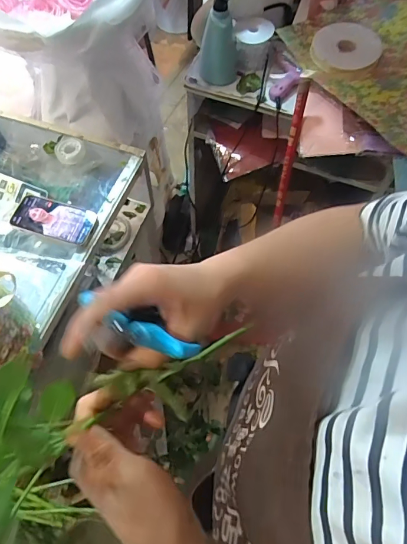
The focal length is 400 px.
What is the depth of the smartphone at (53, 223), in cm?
72.1
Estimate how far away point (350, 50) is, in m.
0.901
